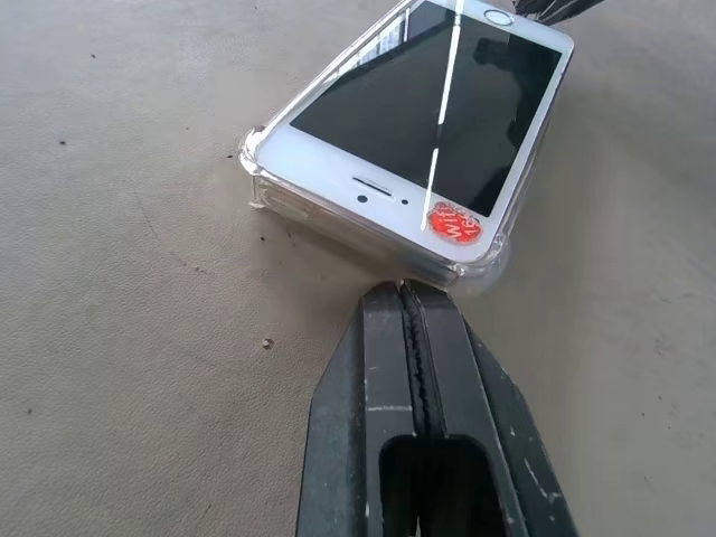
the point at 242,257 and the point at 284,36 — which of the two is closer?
the point at 242,257

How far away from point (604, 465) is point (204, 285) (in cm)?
9.5

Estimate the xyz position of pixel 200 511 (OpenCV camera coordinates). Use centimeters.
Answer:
(-2.8, 4.3, 7.7)

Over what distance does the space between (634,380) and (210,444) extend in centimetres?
9.8

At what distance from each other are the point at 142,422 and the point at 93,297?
2.9cm

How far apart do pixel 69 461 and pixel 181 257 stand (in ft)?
0.148

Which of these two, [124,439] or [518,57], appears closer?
[124,439]

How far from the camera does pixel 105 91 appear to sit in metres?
0.121

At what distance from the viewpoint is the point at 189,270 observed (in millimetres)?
99

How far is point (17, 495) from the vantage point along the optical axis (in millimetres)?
73

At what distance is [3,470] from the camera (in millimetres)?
74

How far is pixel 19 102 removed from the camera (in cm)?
11.3

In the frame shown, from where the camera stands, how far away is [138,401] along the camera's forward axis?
3.30 inches

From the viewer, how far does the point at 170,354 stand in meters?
0.089

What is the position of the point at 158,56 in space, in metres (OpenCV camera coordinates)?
(-0.060, -0.065, 0.132)

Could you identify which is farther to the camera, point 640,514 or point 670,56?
point 670,56

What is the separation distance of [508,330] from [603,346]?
2.5 centimetres

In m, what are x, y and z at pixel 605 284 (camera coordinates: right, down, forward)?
(0.067, 0.004, 0.119)

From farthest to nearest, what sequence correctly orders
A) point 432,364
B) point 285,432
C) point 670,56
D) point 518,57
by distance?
point 670,56 > point 518,57 > point 285,432 > point 432,364

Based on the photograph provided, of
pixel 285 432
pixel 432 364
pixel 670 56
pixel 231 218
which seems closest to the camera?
pixel 432 364

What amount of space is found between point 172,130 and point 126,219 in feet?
0.102

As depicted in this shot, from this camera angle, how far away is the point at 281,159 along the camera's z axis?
0.097m

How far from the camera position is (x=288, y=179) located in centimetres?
9.4
